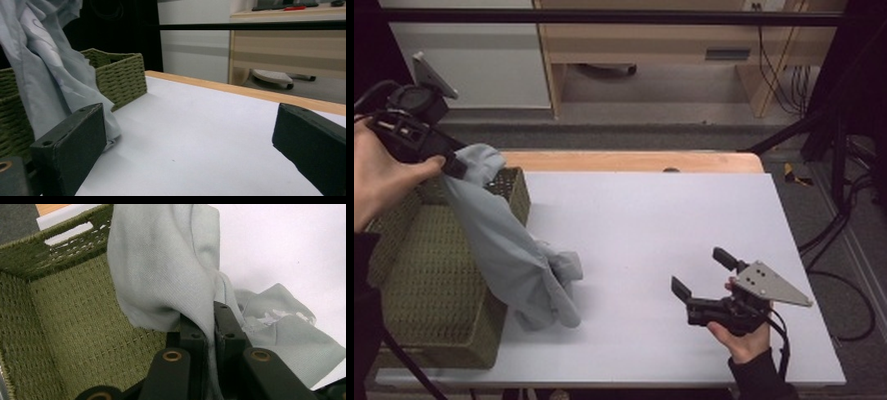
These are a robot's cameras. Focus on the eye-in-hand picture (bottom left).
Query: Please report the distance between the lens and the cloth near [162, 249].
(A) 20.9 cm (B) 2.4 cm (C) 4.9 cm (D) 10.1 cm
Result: D
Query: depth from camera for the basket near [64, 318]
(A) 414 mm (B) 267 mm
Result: A
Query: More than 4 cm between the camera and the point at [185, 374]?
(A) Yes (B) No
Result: A
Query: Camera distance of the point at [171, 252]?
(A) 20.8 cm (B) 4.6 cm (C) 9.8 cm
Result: C
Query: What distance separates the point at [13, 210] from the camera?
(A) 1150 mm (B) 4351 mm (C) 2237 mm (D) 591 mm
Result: A
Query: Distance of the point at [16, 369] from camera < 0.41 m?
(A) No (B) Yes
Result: B
